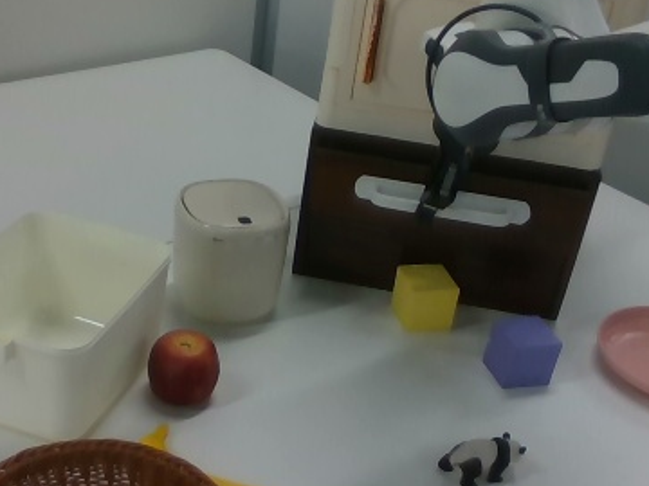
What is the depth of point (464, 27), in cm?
115.0
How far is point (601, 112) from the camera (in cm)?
84.3
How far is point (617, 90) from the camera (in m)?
0.823
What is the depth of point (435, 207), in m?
1.254
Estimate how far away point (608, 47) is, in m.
0.825
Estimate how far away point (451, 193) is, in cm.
117.4
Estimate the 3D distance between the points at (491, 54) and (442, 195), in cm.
26.5
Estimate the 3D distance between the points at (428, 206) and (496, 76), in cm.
34.0
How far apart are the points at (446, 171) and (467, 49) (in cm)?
24.1
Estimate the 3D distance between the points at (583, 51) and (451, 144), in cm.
31.8
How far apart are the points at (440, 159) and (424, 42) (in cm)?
12.7
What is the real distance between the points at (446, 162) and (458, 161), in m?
0.014
